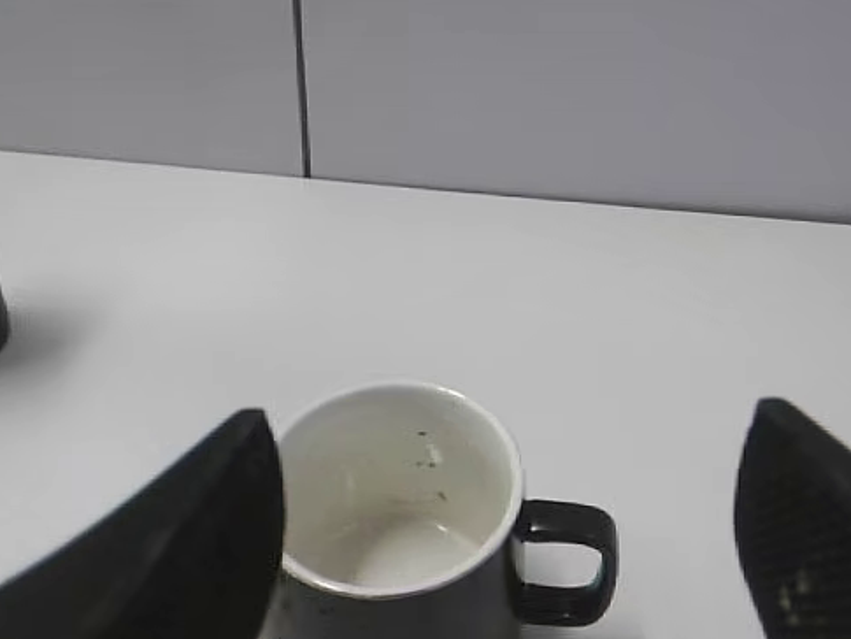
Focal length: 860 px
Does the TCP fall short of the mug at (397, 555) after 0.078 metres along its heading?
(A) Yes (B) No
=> (A)
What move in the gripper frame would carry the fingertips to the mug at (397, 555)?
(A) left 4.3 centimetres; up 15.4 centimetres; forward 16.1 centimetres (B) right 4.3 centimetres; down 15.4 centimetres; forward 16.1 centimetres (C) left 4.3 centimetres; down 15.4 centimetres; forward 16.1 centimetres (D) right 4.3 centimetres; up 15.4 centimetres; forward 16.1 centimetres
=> (C)
